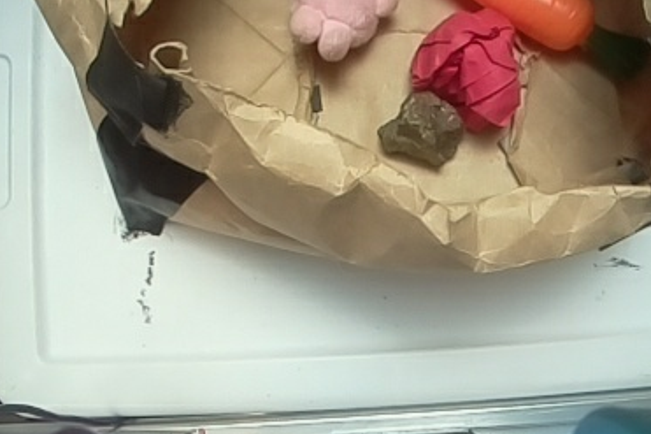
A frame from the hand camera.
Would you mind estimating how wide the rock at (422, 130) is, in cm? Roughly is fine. 3 cm.
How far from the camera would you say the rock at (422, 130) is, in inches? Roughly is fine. 11 in.
